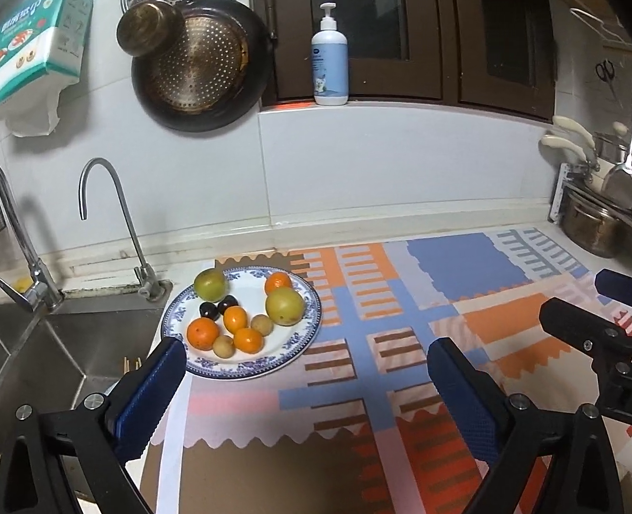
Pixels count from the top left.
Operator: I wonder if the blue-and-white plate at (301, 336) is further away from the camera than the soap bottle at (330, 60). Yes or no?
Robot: no
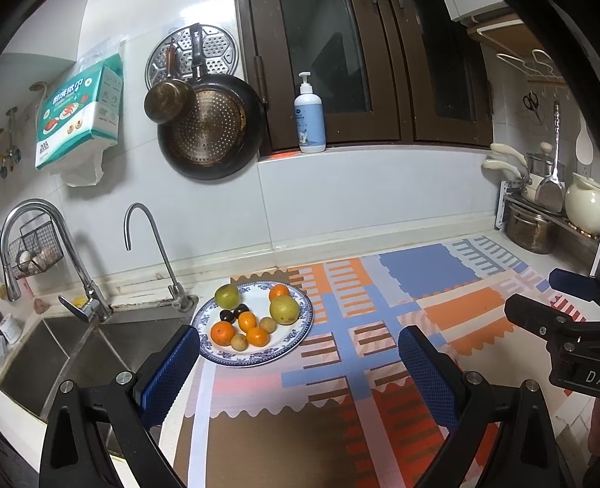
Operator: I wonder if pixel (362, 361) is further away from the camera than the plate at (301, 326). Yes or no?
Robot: no
